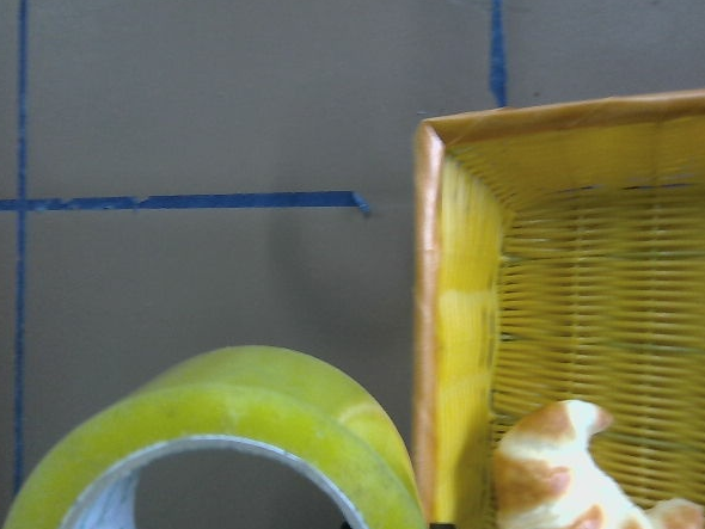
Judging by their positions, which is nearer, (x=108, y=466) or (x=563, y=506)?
(x=108, y=466)

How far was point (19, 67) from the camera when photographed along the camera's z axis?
47.2cm

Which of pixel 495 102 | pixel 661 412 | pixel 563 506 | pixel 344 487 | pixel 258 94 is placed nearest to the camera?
pixel 344 487

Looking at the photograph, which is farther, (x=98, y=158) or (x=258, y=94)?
(x=98, y=158)

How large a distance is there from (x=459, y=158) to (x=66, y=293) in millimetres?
345

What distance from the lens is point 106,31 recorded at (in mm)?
434

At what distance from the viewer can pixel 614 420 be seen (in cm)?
28.9

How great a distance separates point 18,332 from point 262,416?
44.1cm

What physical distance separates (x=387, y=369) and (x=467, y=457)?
3.01 inches

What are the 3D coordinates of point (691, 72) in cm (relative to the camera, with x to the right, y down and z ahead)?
(17.5, -9.9, 28.3)

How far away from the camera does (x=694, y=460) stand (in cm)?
27.3

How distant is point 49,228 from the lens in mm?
457

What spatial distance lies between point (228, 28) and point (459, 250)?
0.794 ft

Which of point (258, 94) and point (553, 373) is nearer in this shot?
point (553, 373)

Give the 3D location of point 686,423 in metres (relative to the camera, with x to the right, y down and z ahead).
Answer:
(0.166, 0.079, 0.275)

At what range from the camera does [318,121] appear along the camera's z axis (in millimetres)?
364

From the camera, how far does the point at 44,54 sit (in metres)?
0.46

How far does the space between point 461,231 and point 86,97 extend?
1.102 feet

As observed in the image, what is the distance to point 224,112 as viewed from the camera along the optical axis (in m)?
0.39

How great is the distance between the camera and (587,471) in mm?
263

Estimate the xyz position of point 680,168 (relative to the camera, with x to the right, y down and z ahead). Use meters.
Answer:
(0.159, -0.047, 0.268)

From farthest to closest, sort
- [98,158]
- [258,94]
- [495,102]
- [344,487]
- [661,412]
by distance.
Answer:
[98,158]
[258,94]
[495,102]
[661,412]
[344,487]

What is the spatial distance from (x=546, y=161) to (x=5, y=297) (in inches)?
17.83
